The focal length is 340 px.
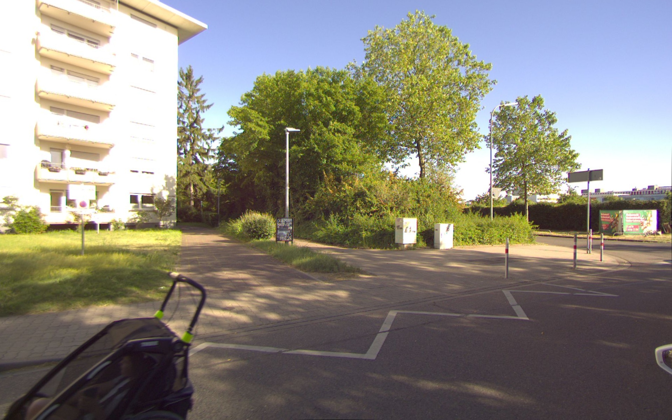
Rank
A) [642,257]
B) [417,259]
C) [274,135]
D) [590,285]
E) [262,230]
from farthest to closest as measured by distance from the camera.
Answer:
[274,135] > [262,230] > [642,257] > [417,259] > [590,285]

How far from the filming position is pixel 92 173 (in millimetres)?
24321

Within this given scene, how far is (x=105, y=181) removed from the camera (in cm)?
2476

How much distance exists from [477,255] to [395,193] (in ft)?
26.0

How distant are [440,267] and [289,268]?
397cm

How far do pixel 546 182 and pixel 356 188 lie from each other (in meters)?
19.2

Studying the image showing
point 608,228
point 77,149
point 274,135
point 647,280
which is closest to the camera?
point 647,280

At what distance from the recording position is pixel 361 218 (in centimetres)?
1631

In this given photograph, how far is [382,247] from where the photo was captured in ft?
45.1

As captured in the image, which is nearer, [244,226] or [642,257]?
[642,257]

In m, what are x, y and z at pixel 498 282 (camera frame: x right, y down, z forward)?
(3.54, 1.48, 7.60)

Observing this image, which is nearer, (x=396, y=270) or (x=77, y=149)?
(x=396, y=270)

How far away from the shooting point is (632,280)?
7.78m

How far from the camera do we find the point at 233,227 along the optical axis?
20426 millimetres

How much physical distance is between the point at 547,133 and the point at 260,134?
24826 mm

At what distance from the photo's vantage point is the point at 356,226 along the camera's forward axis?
1662cm

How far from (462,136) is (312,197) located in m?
11.6

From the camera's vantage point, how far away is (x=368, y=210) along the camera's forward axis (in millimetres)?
17169

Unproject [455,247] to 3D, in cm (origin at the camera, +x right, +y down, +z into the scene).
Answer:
(461, 134, 1353)

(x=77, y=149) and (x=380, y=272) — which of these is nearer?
(x=380, y=272)

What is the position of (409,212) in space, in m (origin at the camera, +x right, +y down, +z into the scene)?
(3.50, 0.01, 16.93)

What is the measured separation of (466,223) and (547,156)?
1592 cm

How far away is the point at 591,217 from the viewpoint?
105ft
